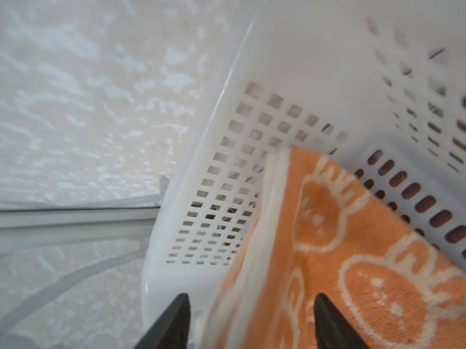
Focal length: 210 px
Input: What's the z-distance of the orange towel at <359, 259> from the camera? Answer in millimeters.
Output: 117 mm
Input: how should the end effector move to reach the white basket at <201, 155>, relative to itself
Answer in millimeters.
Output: left by 28 mm, up by 48 mm, forward by 56 mm
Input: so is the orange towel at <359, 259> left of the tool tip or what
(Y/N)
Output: N
